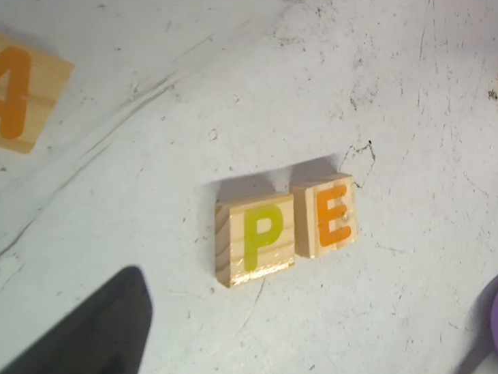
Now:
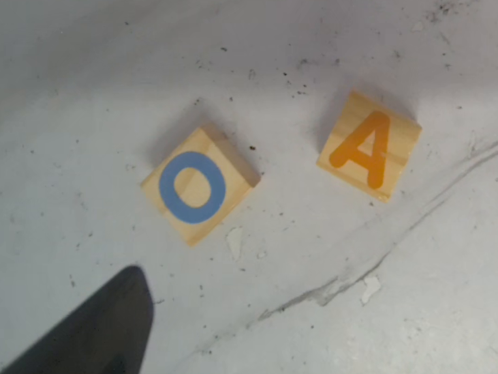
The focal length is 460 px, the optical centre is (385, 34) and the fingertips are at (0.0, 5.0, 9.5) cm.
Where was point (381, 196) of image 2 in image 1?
[22, 146]
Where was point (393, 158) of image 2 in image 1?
[37, 101]
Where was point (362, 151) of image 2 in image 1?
out of view
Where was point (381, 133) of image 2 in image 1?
[18, 72]
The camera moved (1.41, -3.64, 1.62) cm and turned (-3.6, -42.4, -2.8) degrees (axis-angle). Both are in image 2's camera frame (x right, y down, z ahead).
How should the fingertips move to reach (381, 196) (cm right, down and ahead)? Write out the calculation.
In image 1: (22, 146)
Lens distortion: small
With the camera's turn undone = (22, 146) rotated by (3.6, 42.4, 2.8) degrees = (416, 88)
Parallax in y = 88 - 196 = -108 px
Pixels from centre = 88 - 34 = 54 px
Depth = (focal length * move down - pixels from centre * move ahead) / parallax = (460 * (-3.64) - 54 * 1.62) / (-108) = (-1674.4 - 87.48) / (-108) = -1761.88 / (-108) = 16.3 cm
Right of the camera ~ -0.1 cm
Down from the camera ~ 5.4 cm
From the fingertips = (right, down, depth) - fingertips = (-0.1, 5.4, 16.3) - (0.0, 5.0, 9.5) = (-0.1, 0.4, 6.8) cm
If I closed now, would that point be between the fingertips? no
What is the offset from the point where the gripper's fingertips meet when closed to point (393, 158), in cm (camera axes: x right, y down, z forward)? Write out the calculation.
In image 1: (37, 101)
Lens distortion: small
With the camera's turn undone = (37, 101) rotated by (3.6, 42.4, 2.8) degrees = (427, 54)
Parallax in y = 54 - 158 = -104 px
Pixels from centre = 54 - 34 = 20 px
Depth = (focal length * move down - pixels from centre * move ahead) / parallax = (460 * (-3.64) - 20 * 1.62) / (-104) = (-1674.4 - 32.4) / (-104) = -1706.8 / (-104) = 16.4 cm
Right of the camera ~ 0.3 cm
Down from the camera ~ 4.1 cm
From the fingertips = (right, down, depth) - fingertips = (0.3, 4.1, 16.4) - (0.0, 5.0, 9.5) = (0.3, -0.9, 6.9) cm
If I closed now, would that point be between the fingertips? no
